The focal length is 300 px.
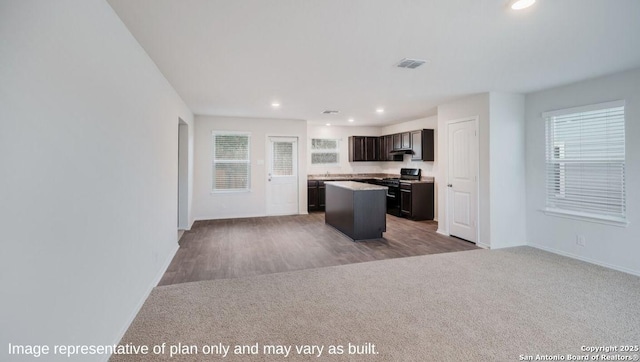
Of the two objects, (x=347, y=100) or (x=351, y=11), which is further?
(x=347, y=100)

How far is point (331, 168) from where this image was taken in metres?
8.86

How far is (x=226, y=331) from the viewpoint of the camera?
92.3 inches

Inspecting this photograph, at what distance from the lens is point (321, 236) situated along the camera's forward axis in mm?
5402

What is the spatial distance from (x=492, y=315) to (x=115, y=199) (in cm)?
316

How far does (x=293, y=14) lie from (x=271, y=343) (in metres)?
2.45

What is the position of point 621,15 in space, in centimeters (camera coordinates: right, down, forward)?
(230, -126, 229)

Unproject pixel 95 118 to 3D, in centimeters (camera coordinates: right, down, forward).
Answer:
(-140, -39, 188)

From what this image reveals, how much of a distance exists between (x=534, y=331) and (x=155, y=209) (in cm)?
370

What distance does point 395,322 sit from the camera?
2.47 meters

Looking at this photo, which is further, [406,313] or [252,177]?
[252,177]

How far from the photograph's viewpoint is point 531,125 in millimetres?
4703

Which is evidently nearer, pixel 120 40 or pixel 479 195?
pixel 120 40

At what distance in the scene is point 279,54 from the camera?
3061 millimetres

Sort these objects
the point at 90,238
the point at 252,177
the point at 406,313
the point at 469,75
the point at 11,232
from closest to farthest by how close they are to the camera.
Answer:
the point at 11,232 → the point at 90,238 → the point at 406,313 → the point at 469,75 → the point at 252,177

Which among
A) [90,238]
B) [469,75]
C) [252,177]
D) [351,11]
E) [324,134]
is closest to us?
[90,238]

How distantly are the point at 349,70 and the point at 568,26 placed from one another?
202 centimetres

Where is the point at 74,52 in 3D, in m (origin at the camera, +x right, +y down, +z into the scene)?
(-1.33, -0.70, 1.63)

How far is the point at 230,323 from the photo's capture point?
8.07 ft

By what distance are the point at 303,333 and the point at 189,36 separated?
2.66 metres

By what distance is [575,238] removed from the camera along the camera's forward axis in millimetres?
4180

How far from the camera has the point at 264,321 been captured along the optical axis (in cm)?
249

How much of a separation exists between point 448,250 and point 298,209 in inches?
160
